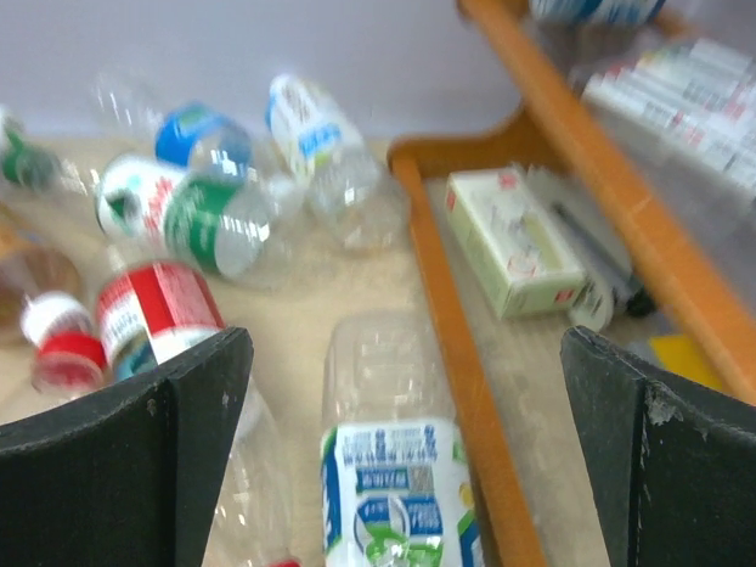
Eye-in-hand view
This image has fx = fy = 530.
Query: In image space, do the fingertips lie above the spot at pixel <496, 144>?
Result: no
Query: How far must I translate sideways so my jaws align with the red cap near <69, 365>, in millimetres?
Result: left: 175 millimetres
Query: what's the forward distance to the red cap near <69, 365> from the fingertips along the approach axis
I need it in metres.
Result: ~0.054 metres
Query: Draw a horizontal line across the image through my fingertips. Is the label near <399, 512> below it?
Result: yes
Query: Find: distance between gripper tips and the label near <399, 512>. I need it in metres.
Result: ~0.091 metres
